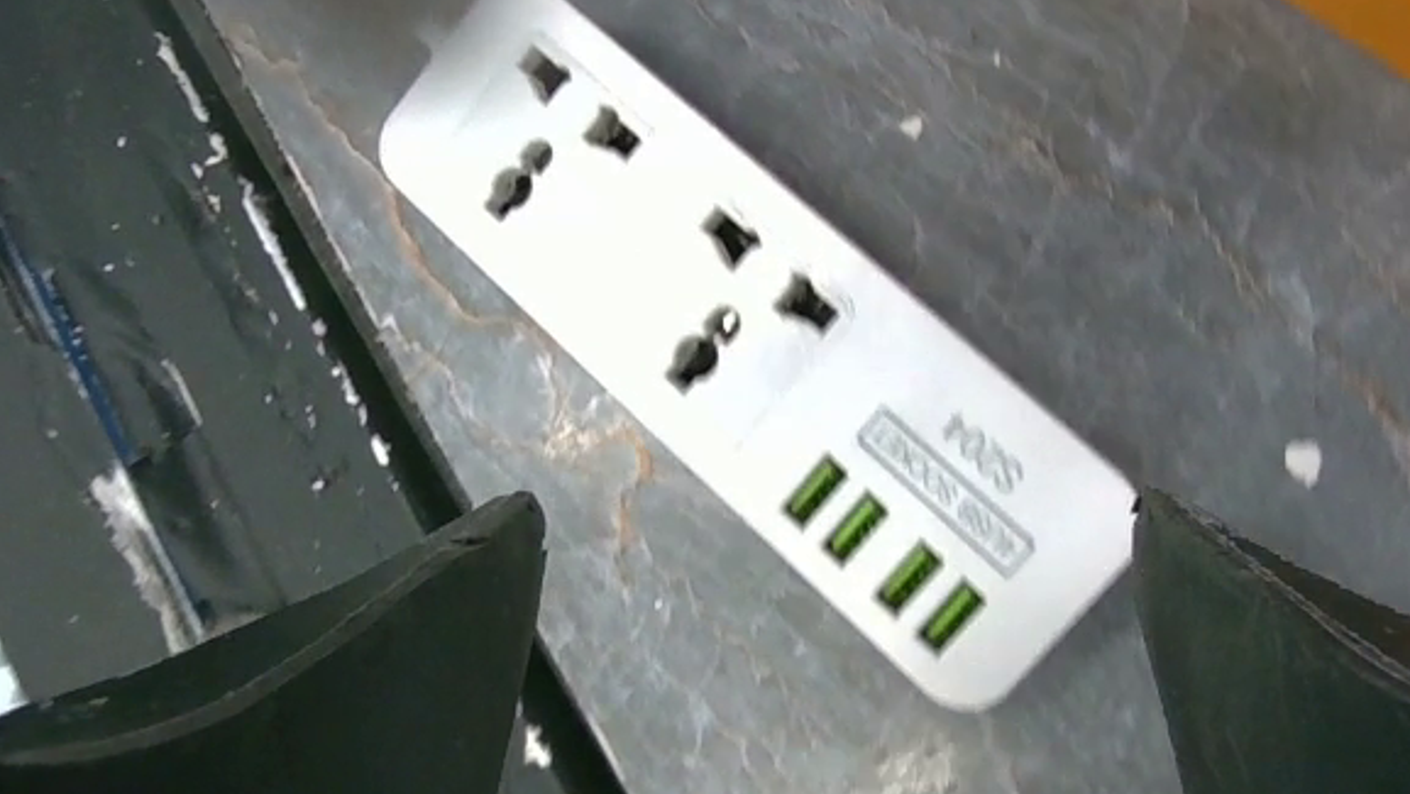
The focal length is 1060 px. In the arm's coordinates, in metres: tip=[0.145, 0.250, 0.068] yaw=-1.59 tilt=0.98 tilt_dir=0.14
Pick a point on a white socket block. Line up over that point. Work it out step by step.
White socket block: at (876, 450)
Spot straight below the gripper: (880, 508)
Offset right in the picture ≈ -0.001 m
Offset up in the picture ≈ 0.010 m
Picture right, in the arm's axes = (cos(yaw), sin(yaw)) = (cos(-1.59), sin(-1.59)) = (-0.019, -1.000)
Picture up, in the arm's axes = (-sin(yaw), cos(yaw)) = (1.000, -0.019)
Move = offset right · picture right + offset up · picture up = -0.001 · (-0.019, -1.000) + 0.010 · (1.000, -0.019) = (0.010, 0.001) m
Goal = tip + move = (0.145, 0.250) + (0.010, 0.001) = (0.155, 0.251) m
Distance to move = √(0.010² + 0.001²) = 0.010 m
Lined up to begin with (within 0.02 m)? 0.010 < 0.02, so yes
